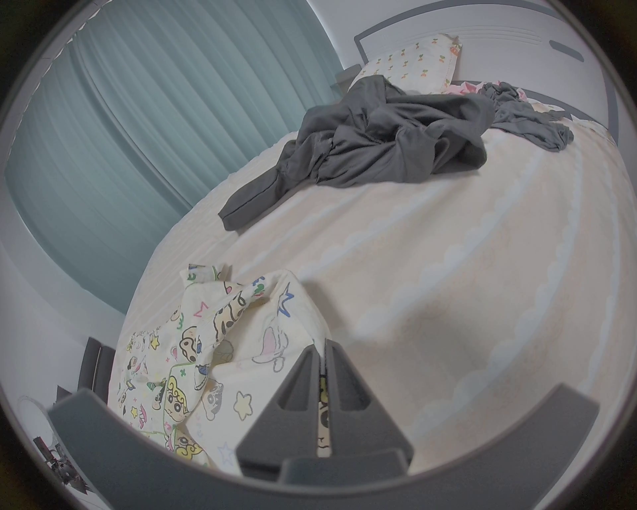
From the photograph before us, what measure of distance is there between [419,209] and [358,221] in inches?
2.61

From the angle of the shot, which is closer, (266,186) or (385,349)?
(385,349)

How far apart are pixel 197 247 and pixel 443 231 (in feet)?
1.66

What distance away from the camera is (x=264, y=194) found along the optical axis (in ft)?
0.87

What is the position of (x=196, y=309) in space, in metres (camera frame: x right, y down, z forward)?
(-0.144, 0.065, 0.173)

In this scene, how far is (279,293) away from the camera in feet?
0.46

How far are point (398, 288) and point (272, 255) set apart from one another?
6.10 inches

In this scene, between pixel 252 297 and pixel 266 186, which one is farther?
pixel 266 186

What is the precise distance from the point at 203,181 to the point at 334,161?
1299mm

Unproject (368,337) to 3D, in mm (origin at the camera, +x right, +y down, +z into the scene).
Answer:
(36, 59, 114)

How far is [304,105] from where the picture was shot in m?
1.10

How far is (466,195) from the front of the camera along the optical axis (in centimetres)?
14.1

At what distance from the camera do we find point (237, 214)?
0.27 m

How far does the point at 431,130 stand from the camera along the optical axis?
12.5cm

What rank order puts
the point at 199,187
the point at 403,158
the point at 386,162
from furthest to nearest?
the point at 199,187 > the point at 386,162 > the point at 403,158

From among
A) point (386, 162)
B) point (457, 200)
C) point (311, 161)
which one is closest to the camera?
point (457, 200)

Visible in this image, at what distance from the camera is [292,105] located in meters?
1.03

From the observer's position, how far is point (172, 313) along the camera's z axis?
26.3cm

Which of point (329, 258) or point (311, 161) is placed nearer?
point (329, 258)

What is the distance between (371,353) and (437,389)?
0.162 feet

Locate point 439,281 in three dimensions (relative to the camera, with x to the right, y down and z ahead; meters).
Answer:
(0.092, 0.019, 0.113)

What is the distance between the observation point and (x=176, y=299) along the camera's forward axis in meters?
0.29

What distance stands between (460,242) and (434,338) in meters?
0.08
